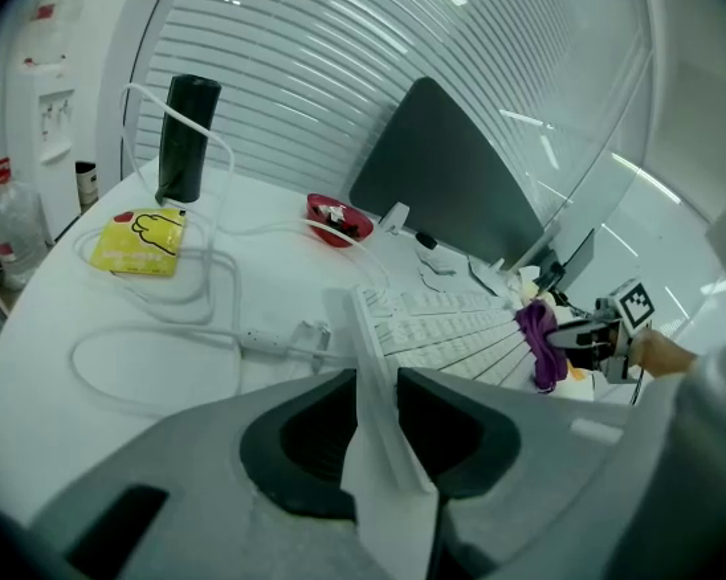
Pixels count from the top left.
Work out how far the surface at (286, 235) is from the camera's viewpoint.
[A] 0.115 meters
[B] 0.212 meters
B
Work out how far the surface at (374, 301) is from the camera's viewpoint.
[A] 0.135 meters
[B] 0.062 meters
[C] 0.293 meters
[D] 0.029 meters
A
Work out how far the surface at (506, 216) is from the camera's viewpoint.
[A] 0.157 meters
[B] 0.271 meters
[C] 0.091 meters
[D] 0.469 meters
D
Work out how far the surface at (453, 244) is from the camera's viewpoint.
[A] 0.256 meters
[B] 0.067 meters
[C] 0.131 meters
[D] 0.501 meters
D
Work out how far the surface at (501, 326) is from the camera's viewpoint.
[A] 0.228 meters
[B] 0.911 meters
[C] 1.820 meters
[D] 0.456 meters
A
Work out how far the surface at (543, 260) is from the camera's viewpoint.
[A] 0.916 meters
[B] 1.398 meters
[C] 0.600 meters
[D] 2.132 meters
A
